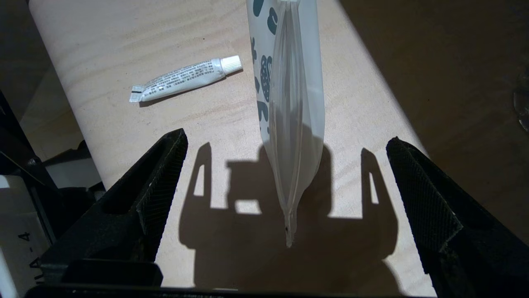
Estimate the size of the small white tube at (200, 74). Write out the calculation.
True span: about 7.6 cm
Endpoints: (130, 94), (241, 63)
Apparent span = sqrt((241 - 130)^2 + (94 - 63)^2) = 115 px
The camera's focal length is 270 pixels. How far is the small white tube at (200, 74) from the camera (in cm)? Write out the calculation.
Distance = focal length * true span / apparent span = 270 * 7.6 / 115 = 17.8 cm
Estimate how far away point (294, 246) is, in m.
0.166
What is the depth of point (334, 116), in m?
0.174
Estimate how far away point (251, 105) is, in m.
0.177
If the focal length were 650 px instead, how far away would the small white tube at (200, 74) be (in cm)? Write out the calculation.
Distance = focal length * true span / apparent span = 650 * 7.6 / 115 = 43.0 cm
